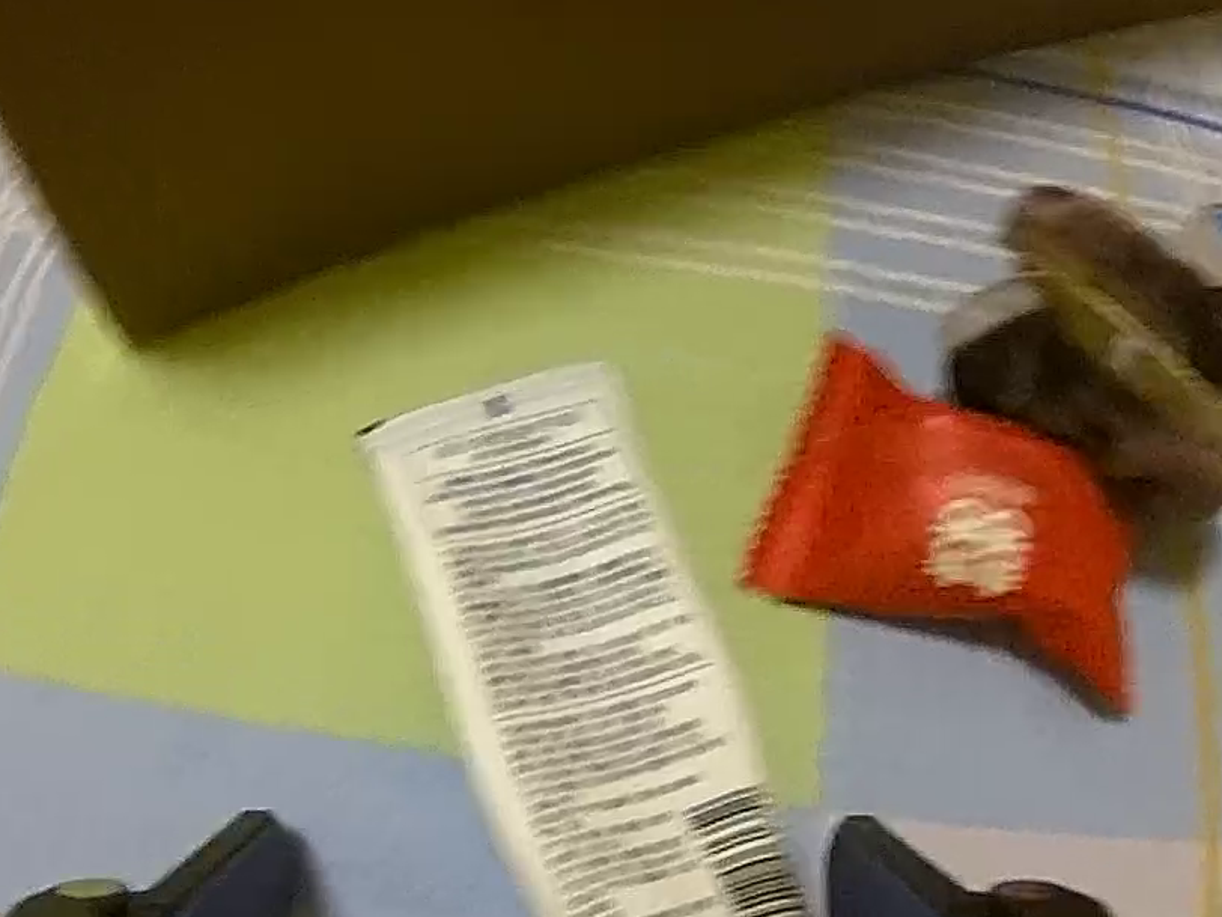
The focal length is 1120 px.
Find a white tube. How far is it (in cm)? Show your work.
Location: (590, 694)
Endpoints: (490, 827), (753, 723)
Size in the image = √((753 − 490)² + (827 − 723)²) = 283 px
Physical size ≈ 4.3 cm
Depth = focal length × physical size ÷ size in the image = 1120 × 4.3 ÷ 283 = 17.0 cm
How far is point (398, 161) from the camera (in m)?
0.188
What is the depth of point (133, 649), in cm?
17.6
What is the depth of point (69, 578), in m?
0.181
